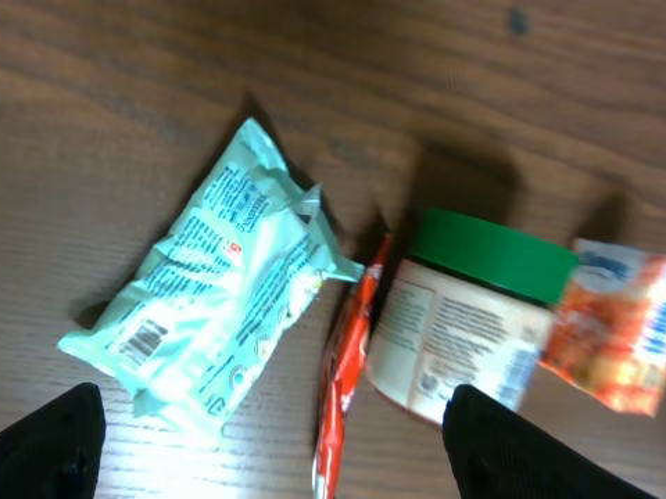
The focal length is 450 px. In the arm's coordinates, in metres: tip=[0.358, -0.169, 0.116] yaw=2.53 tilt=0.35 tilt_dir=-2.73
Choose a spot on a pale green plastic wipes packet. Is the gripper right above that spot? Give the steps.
Pale green plastic wipes packet: at (194, 320)
Going straight down, the gripper lands at: (224, 289)
Gap right in the picture ≈ -0.013 m
Gap up in the picture ≈ -0.013 m
Picture right, in the arm's axes = (cos(yaw), sin(yaw)) = (cos(2.53), sin(2.53)) = (-0.819, 0.574)
Picture up, in the arm's axes = (-sin(yaw), cos(yaw)) = (-0.574, -0.819)
Move = gap right · picture right + gap up · picture up = -0.013 · (-0.819, 0.574) + (-0.013) · (-0.574, -0.819) = (0.018, 0.003) m
Target = tip + move = (0.358, -0.169) + (0.018, 0.003) = (0.376, -0.166) m
Distance to move = √(0.018² + 0.003²) = 0.018 m
Lined up (within 0.02 m)? 0.018 < 0.02, so yes
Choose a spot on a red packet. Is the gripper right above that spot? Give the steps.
Red packet: at (346, 348)
Going straight down, the gripper lands at: (224, 289)
Gap right in the picture ≈ 0.056 m
Gap up in the picture ≈ -0.029 m
Picture right, in the arm's axes = (cos(yaw), sin(yaw)) = (cos(2.53), sin(2.53)) = (-0.819, 0.574)
Picture up, in the arm's axes = (-sin(yaw), cos(yaw)) = (-0.574, -0.819)
Move = gap right · picture right + gap up · picture up = 0.056 · (-0.819, 0.574) + (-0.029) · (-0.574, -0.819) = (-0.029, 0.056) m
Target = tip + move = (0.358, -0.169) + (-0.029, 0.056) = (0.329, -0.113) m
Distance to move = √((-0.029)² + 0.056²) = 0.063 m
Lined up (within 0.02 m)? 0.063 ≥ 0.02, so no
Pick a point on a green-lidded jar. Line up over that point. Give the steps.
Green-lidded jar: at (482, 275)
Going straight down, the gripper lands at: (224, 289)
Gap right in the picture ≈ 0.093 m
Gap up in the picture ≈ 0.013 m
Picture right, in the arm's axes = (cos(yaw), sin(yaw)) = (cos(2.53), sin(2.53)) = (-0.819, 0.574)
Picture up, in the arm's axes = (-sin(yaw), cos(yaw)) = (-0.574, -0.819)
Move = gap right · picture right + gap up · picture up = 0.093 · (-0.819, 0.574) + 0.013 · (-0.574, -0.819) = (-0.084, 0.043) m
Target = tip + move = (0.358, -0.169) + (-0.084, 0.043) = (0.274, -0.126) m
Distance to move = √((-0.084)² + 0.043²) = 0.094 m
Lined up before moving (within 0.02 m)? 0.094 ≥ 0.02, so no
